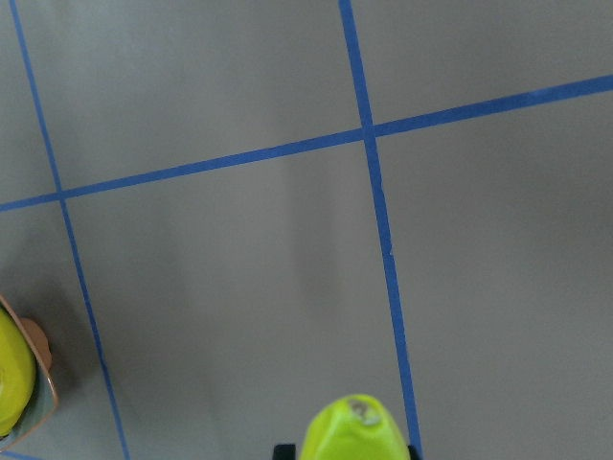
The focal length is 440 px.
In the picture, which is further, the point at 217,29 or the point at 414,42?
the point at 217,29

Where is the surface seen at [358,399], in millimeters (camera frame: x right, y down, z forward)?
(15, 50, 129)

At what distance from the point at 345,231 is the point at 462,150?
0.388 ft

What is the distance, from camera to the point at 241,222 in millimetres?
439

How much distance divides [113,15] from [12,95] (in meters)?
0.197

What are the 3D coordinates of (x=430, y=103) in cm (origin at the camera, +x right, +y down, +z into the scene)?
(9.6, -9.7, 34.1)

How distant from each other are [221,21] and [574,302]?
14.81 inches

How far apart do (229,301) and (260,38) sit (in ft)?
0.850

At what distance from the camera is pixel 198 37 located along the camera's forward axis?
418 millimetres

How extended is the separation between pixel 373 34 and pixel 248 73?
119 mm

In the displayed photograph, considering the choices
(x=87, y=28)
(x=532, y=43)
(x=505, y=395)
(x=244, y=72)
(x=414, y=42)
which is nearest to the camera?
(x=532, y=43)

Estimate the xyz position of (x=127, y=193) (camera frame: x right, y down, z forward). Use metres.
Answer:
(-0.202, -0.040, 0.498)

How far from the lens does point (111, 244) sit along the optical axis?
0.525m

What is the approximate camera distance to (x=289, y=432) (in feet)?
1.528

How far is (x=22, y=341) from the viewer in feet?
1.856

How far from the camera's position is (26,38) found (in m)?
0.517

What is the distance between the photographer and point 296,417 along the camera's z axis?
45.8cm

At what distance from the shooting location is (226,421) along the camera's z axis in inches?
19.79

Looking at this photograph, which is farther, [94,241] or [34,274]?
[34,274]

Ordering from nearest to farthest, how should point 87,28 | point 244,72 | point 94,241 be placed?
point 244,72, point 87,28, point 94,241

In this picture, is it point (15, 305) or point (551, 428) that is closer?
point (551, 428)

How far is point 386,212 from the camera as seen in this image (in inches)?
14.71

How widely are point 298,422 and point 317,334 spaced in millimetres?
104
